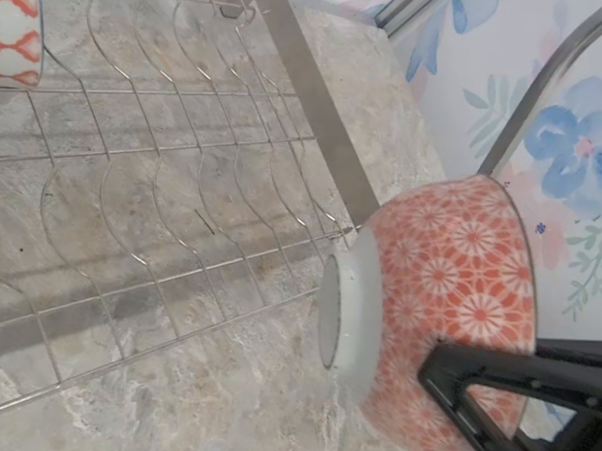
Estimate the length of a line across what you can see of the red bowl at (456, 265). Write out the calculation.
Physical span ≈ 10.1 cm
Edges: (378, 431), (481, 177)
Apparent span = √((481 - 378)² + (431 - 177)²) = 274 px
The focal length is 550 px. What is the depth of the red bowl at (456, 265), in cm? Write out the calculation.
Depth = focal length × physical span / apparent span = 550 × 10.1 / 274 = 20.3 cm
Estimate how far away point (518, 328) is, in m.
0.184
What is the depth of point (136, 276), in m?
0.370
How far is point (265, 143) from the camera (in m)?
0.505
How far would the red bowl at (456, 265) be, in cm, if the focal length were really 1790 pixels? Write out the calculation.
Depth = focal length × physical span / apparent span = 1790 × 10.1 / 274 = 66.0 cm
